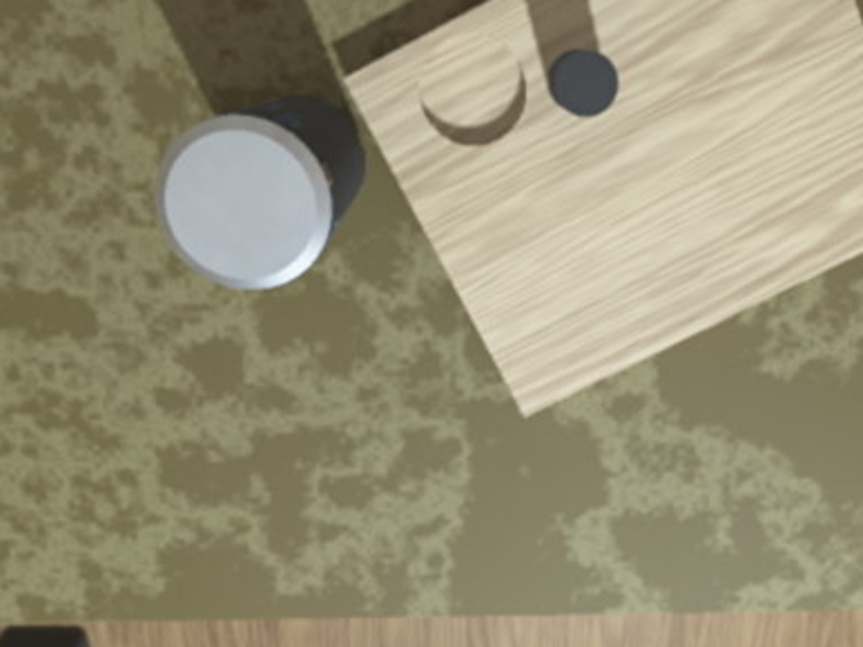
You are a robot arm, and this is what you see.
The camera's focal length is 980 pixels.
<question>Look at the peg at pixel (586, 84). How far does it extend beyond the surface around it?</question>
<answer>3.5 cm</answer>
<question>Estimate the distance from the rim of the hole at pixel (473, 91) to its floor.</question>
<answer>0.6 cm</answer>
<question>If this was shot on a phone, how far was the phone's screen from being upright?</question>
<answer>74 deg</answer>
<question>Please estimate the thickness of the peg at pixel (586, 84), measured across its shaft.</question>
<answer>2.5 cm</answer>
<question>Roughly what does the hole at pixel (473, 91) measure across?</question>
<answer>4.5 cm</answer>
